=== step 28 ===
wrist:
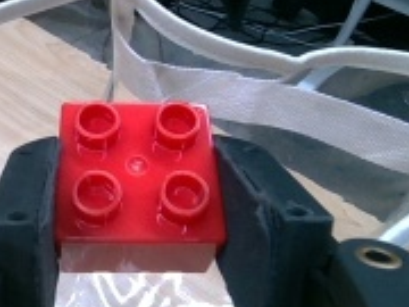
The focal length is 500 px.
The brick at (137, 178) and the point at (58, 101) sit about 37 cm from each other.
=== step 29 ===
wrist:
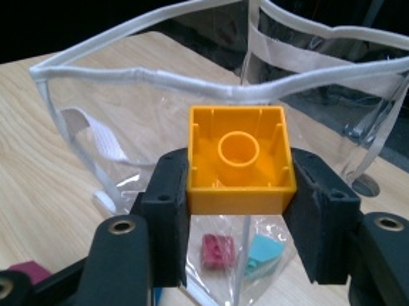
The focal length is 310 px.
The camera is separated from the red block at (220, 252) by 30 cm.
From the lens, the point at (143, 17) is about 28 cm away.
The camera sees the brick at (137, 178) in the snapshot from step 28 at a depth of 10 cm.
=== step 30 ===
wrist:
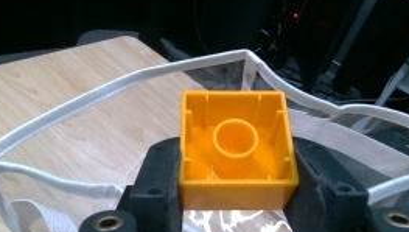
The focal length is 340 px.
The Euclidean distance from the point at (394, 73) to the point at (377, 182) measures 178 cm.
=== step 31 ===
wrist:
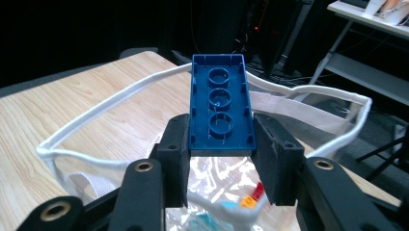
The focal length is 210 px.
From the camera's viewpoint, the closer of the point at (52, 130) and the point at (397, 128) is the point at (52, 130).
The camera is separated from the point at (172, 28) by 157 cm.
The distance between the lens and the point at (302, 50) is 185 cm.
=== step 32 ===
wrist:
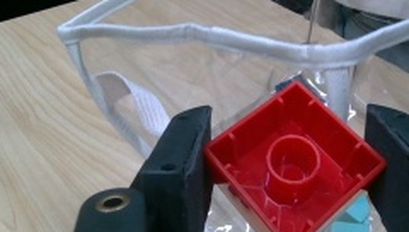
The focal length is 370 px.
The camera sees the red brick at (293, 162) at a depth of 10 cm.
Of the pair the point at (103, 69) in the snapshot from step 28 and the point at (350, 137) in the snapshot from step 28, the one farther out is the point at (103, 69) in the snapshot from step 28.
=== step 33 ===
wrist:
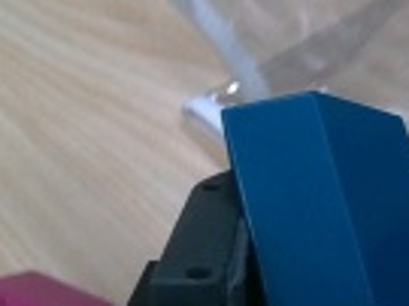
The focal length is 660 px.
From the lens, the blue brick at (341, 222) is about 9 cm away.
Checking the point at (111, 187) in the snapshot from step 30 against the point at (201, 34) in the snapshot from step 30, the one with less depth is the point at (111, 187) in the snapshot from step 30.
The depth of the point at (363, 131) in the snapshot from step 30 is 32 cm.
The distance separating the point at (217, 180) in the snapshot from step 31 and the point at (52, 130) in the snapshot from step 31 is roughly 31 cm.
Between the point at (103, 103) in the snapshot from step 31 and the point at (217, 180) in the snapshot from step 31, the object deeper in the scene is the point at (217, 180) in the snapshot from step 31.
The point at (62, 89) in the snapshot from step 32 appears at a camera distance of 44 cm.
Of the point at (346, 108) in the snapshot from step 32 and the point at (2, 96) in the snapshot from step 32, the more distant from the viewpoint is the point at (2, 96) in the snapshot from step 32.
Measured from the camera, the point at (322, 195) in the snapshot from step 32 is 9 cm away.
